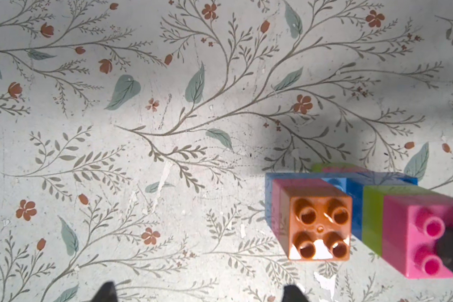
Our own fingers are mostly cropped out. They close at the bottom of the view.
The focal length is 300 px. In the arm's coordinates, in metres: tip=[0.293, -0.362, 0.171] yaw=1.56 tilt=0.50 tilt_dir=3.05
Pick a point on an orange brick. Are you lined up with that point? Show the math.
Orange brick: pixel (319, 228)
Where the gripper would land: (201, 202)
Offset right in the image ≈ 0.058 m
Offset up in the image ≈ 0.006 m (as if seen from straight overhead; perspective puts the point's pixel below the landing spot)
Image right, in the arm's axes = (cos(yaw), sin(yaw)) = (cos(1.56), sin(1.56)) = (0.011, 1.000)
Image up, in the arm's axes = (-sin(yaw), cos(yaw)) = (-1.000, 0.011)
Move = offset right × image right + offset up × image up = 0.058 × (0.011, 1.000) + 0.006 × (-1.000, 0.011) = (-0.005, 0.058) m
Target = tip + move = (0.293, -0.362) + (-0.005, 0.058) = (0.288, -0.304) m
Length of the move = √((-0.005)² + 0.058²) = 0.058 m
Lined up (within 0.02 m)? 0.058 ≥ 0.02, so no
